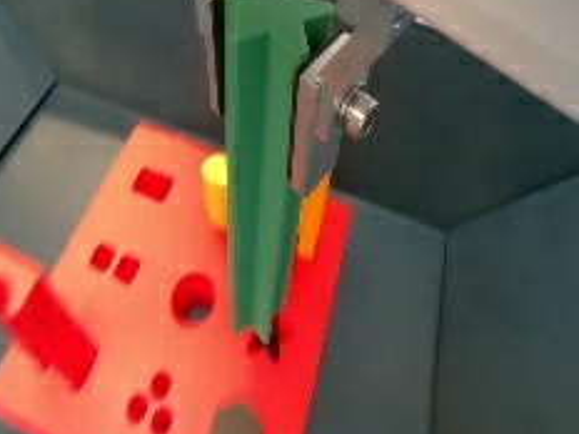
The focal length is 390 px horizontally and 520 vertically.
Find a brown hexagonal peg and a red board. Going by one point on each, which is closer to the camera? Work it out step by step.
Brown hexagonal peg: at (235, 432), depth ≈ 23.2 cm
Red board: at (145, 250), depth ≈ 34.3 cm
Depths: 23.2 < 34.3
Closer to the camera: brown hexagonal peg
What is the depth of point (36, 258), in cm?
39.5
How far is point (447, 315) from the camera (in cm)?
36.2
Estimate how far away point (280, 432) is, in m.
0.28
